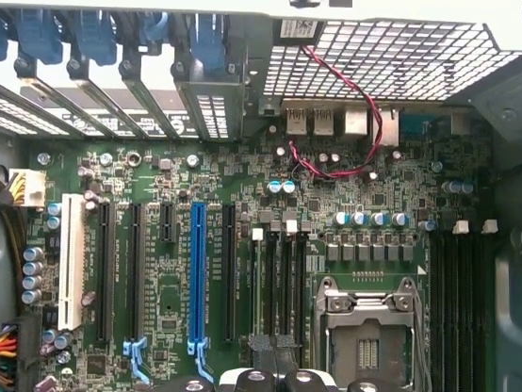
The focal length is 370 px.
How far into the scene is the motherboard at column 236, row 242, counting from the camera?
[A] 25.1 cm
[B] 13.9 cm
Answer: A
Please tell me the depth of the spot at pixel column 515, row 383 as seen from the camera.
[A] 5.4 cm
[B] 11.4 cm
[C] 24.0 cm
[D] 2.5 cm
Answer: C
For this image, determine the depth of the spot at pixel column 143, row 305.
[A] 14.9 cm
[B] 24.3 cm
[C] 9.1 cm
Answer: B
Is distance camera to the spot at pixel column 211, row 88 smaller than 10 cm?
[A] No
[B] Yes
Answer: A
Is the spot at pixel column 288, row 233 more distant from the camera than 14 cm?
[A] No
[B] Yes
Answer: B
